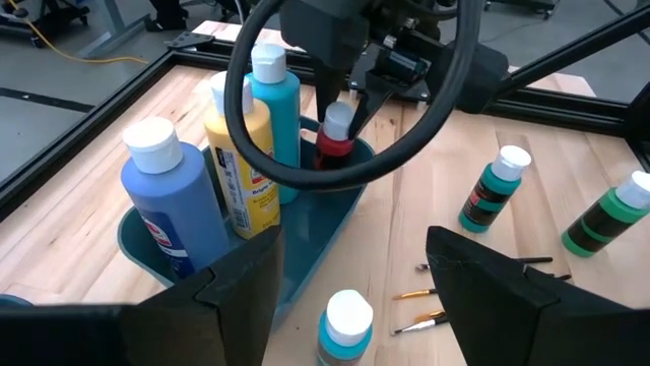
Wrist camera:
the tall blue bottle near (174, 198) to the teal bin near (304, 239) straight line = 16.4 centimeters.
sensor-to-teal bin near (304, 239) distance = 33.7 centimeters.
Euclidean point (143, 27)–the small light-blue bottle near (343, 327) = 296.2 centimeters.
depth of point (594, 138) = 48.6 centimeters.
